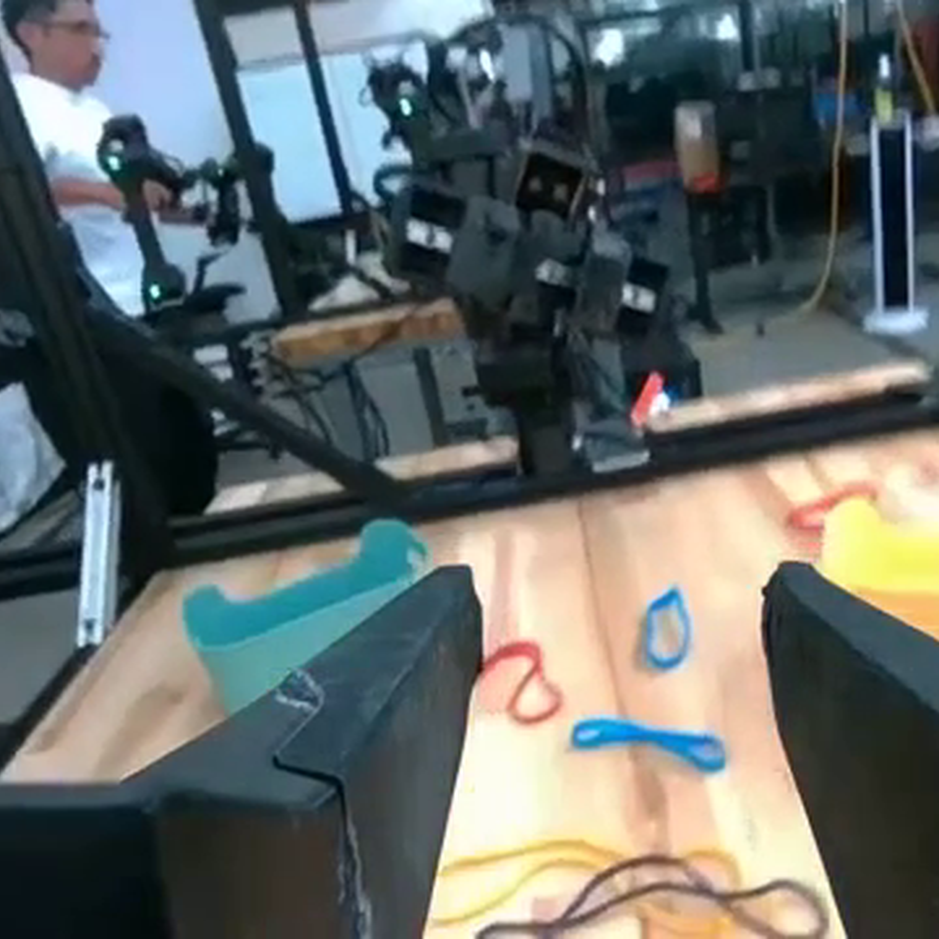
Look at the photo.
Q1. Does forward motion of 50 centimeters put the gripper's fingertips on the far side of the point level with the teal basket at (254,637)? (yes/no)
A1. Yes.

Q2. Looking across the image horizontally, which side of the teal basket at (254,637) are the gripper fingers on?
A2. Right.

